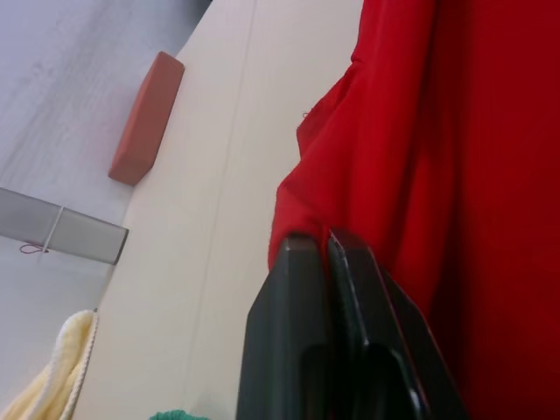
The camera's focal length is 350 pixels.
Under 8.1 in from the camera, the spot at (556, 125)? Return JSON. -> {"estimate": true}
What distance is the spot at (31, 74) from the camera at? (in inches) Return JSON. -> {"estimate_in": 23.4}
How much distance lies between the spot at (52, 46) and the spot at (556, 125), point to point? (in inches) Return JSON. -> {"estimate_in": 30.7}
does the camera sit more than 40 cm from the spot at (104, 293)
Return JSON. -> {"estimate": true}
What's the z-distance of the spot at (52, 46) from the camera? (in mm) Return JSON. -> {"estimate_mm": 628}
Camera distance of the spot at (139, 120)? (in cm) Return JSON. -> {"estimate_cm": 56.6}
